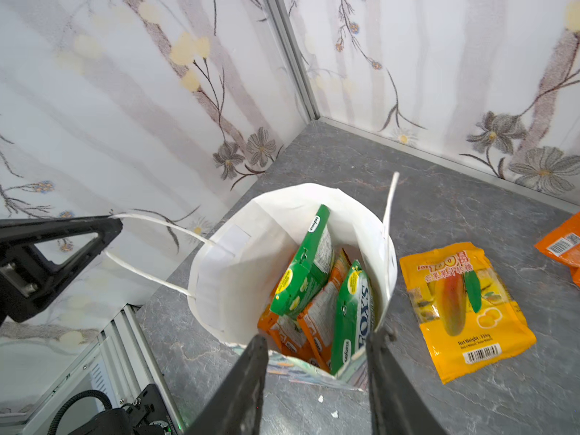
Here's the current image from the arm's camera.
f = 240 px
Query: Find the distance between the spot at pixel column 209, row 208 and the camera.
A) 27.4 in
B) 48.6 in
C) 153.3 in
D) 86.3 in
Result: A
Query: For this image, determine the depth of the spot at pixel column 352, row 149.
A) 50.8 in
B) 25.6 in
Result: B
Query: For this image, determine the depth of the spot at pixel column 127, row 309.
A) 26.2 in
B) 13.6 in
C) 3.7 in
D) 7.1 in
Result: A
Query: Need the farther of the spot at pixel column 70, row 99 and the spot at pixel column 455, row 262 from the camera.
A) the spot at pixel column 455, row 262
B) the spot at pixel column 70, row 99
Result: B
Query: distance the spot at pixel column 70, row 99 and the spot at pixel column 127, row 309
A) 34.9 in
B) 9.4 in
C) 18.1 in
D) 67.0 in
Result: C
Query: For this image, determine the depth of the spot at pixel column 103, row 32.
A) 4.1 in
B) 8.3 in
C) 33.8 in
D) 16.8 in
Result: D
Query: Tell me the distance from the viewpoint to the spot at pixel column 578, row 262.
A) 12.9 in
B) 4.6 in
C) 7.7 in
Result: A
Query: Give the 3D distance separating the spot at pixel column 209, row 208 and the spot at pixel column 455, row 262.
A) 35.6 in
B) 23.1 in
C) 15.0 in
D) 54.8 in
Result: B
